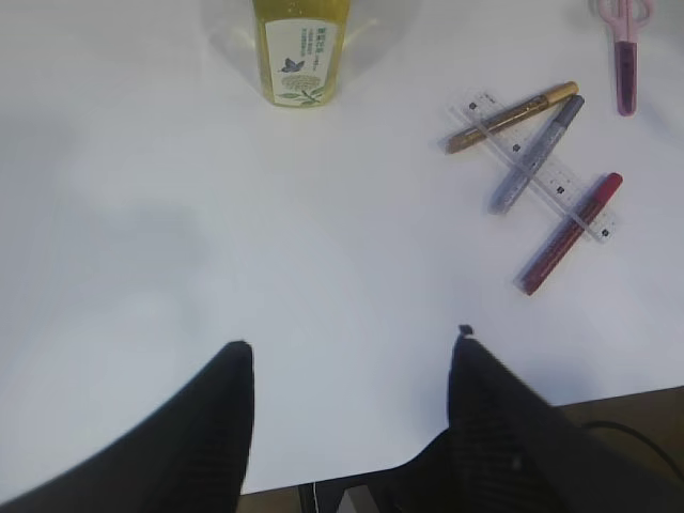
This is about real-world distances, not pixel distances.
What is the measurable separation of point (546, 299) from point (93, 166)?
0.377 m

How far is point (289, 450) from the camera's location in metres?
0.391

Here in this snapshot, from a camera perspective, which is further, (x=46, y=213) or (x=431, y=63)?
(x=431, y=63)

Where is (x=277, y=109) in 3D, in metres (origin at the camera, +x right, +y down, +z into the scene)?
(-0.054, -0.107, 0.435)

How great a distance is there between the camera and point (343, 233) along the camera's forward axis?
1.390 ft

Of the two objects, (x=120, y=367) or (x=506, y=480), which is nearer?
(x=506, y=480)

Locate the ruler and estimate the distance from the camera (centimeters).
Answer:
[561, 187], 45.1 centimeters

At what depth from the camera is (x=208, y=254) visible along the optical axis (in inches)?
16.10

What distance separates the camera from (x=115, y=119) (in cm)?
41.9

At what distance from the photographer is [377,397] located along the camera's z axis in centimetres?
40.5

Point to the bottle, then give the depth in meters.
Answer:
(300,48), 0.342 meters

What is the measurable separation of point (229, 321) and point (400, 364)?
0.137 meters

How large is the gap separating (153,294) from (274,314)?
0.301 feet

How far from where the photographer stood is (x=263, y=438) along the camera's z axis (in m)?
0.390

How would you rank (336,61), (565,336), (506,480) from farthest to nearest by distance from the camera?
(565,336), (336,61), (506,480)

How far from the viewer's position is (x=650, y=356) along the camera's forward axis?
0.435 meters

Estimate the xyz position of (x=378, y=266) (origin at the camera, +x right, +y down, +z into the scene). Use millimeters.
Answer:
(29, 22, 422)

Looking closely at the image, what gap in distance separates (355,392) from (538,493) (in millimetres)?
344

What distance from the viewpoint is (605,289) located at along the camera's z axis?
44.1 cm
